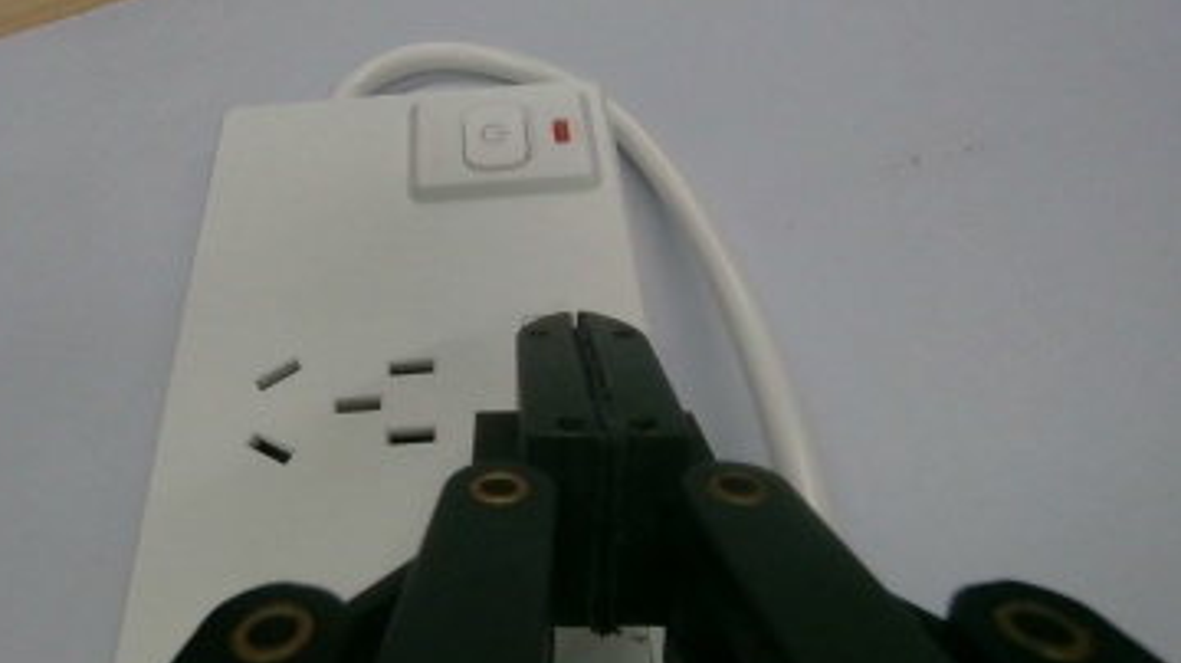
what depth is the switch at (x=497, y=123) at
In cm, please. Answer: 14.9 centimeters
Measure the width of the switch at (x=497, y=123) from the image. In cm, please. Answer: 1.3 centimeters
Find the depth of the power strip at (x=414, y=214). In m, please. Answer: 0.141 meters
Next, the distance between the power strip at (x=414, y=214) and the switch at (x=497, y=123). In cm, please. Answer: 2.7 centimeters
